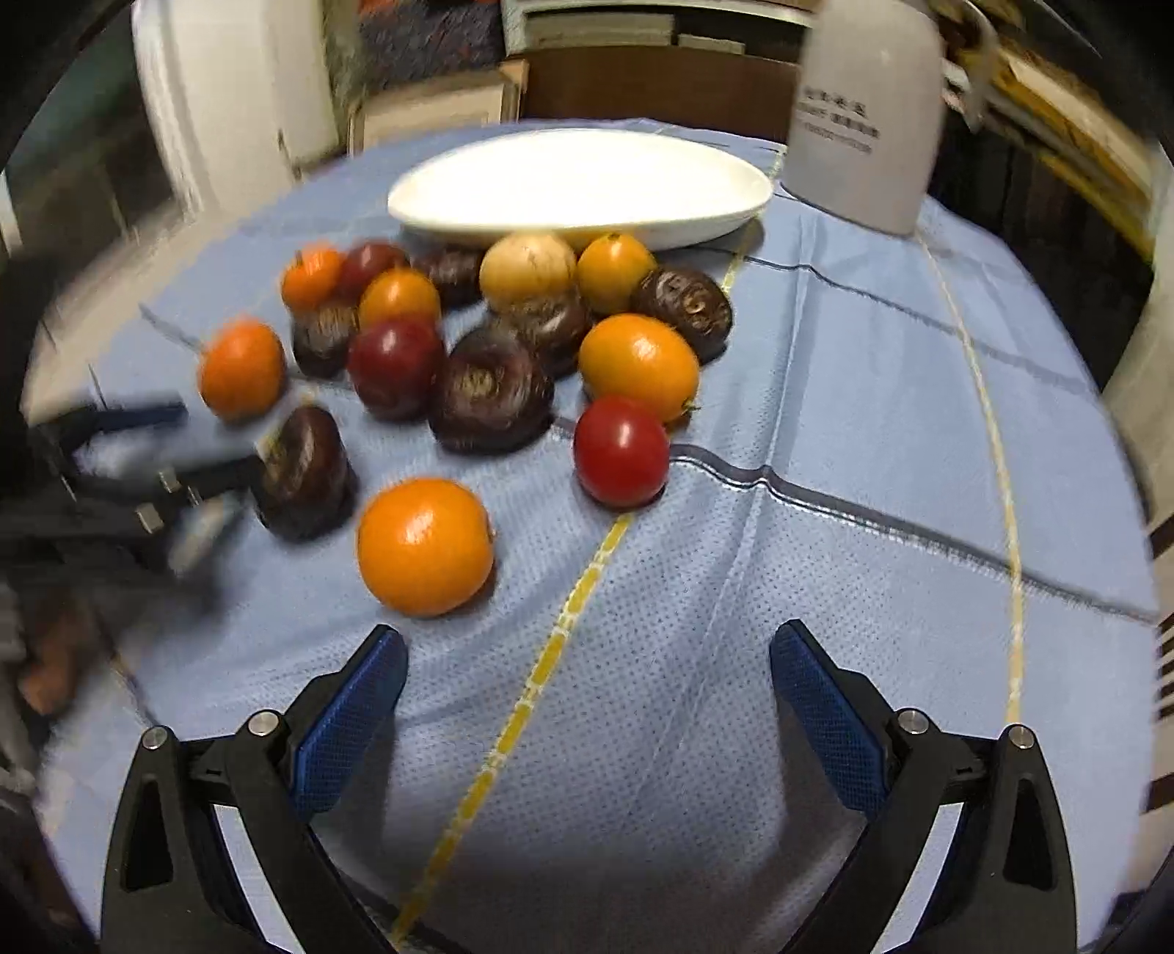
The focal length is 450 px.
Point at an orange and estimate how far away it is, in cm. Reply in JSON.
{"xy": [424, 545], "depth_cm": 10.0}
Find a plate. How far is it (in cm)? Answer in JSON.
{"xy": [580, 184], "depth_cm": 28.8}
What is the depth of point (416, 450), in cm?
15.4
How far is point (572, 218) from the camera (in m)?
0.247
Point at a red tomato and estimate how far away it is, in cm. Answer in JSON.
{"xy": [621, 452], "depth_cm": 12.2}
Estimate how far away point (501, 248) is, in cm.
16.9
